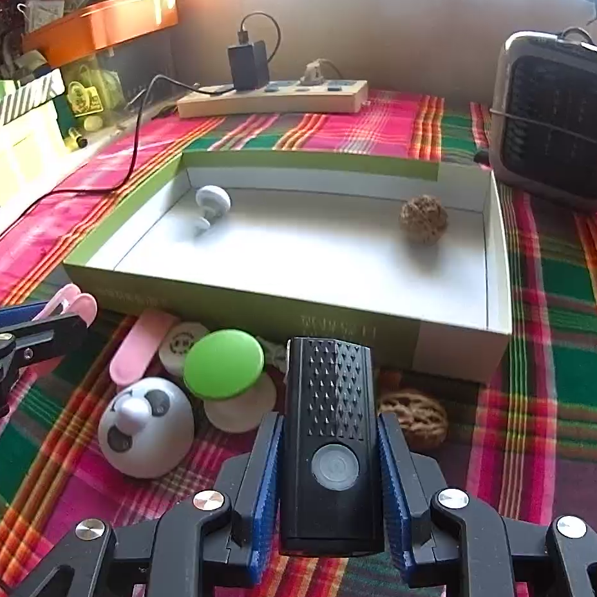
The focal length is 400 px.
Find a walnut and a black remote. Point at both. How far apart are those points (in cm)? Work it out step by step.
Walnut: pixel (422, 216), depth ≈ 21.8 cm
Black remote: pixel (329, 463), depth ≈ 10.2 cm
Difference across the image ≈ 11.4 cm
Depth difference = 21.8 - 10.2 = 11.6 cm
Distance = √(difference across the image² + depth difference²) = √(11.4² + 11.6²) = 16.3 cm
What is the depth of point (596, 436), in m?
0.14
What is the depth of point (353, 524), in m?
0.09
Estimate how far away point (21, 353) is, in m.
0.12
